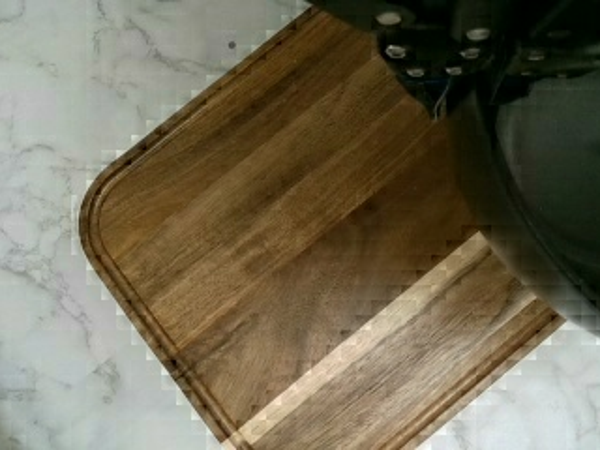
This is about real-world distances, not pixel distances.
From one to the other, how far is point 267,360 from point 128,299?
117 millimetres

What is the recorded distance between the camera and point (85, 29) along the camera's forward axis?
1.624 feet

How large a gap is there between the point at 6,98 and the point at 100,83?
7.9 centimetres

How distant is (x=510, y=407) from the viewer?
1.384ft

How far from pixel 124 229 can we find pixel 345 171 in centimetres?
17.7

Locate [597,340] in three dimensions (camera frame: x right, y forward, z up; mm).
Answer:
(223, 422, -87)

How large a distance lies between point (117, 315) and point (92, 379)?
0.050m

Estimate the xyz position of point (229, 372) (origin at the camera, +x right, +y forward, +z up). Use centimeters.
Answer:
(-5.2, 43.5, -10.9)

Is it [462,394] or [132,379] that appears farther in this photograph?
[132,379]

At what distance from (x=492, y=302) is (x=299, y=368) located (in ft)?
0.496

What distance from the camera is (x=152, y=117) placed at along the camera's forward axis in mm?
475

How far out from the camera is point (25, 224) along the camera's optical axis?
1.569ft

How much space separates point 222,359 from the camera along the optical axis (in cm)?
43.7

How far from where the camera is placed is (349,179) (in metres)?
0.448

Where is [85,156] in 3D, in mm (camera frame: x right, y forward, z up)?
(-171, 479, 55)

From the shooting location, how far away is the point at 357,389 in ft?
1.387

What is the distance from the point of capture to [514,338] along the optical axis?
41.6cm

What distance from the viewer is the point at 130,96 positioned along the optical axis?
48.1 centimetres

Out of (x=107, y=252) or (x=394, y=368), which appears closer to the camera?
(x=394, y=368)

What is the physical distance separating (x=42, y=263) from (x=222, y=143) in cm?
17.0

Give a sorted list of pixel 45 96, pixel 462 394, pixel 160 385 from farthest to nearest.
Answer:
pixel 45 96
pixel 160 385
pixel 462 394

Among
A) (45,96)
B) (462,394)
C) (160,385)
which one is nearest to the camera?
(462,394)

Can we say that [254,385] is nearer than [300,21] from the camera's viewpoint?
Yes
